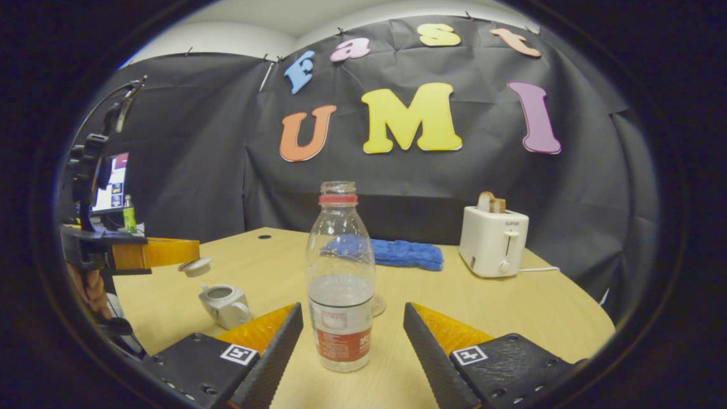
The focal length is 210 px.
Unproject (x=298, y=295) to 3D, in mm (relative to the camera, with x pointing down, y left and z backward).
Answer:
(181, 113, -310)

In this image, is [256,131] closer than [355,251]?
No

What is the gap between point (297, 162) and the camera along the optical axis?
2.933 ft

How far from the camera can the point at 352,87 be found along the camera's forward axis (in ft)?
2.521

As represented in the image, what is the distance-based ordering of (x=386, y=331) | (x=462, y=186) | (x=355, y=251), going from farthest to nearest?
(x=462, y=186) > (x=386, y=331) > (x=355, y=251)

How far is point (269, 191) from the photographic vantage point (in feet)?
3.294

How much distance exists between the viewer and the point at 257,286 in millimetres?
330

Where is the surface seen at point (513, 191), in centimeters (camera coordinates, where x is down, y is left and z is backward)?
(-5.1, -43.8, -47.5)

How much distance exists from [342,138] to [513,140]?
2.049ft

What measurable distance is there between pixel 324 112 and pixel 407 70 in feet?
1.414

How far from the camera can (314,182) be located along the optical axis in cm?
83.0

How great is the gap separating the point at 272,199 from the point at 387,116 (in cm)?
72.9

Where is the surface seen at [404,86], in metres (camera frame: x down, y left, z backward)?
(-0.514, -0.159, -0.644)

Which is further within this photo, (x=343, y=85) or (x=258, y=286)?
(x=343, y=85)

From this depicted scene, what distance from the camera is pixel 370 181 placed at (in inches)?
27.61

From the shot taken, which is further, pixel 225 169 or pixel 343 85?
pixel 225 169

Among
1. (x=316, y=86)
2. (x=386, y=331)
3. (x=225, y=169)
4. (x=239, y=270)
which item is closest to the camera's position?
(x=386, y=331)

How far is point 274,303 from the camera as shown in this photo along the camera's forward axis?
274mm

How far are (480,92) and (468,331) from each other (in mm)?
743

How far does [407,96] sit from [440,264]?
0.643 meters

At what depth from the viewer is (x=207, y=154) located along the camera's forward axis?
96.0 cm

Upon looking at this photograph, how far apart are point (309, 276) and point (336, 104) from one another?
2.926 feet

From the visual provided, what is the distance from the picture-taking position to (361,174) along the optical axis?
72.0 centimetres
